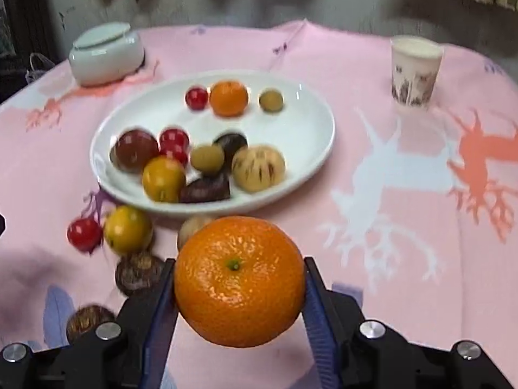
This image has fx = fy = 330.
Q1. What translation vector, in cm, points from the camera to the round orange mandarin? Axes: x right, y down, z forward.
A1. (-0.1, 2.9, 9.8)

